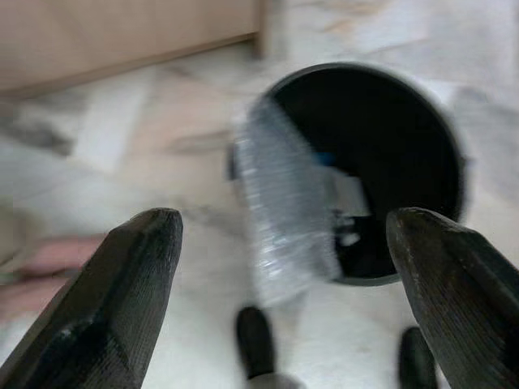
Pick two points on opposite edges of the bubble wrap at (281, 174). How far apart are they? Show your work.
Actual span ≈ 23.2 cm
Edges: (271, 101), (298, 293)
Apparent span = √((298 − 271)² + (293 − 101)²) = 194 px
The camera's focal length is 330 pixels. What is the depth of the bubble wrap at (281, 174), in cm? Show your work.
Depth = focal length × actual span / apparent span = 330 × 23.2 / 194 = 39.5 cm
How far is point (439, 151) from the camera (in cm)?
42.1
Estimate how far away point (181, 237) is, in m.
0.106
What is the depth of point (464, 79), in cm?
77.5
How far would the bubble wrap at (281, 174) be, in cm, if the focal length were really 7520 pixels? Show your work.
Depth = focal length × actual span / apparent span = 7520 × 23.2 / 194 = 899.3 cm
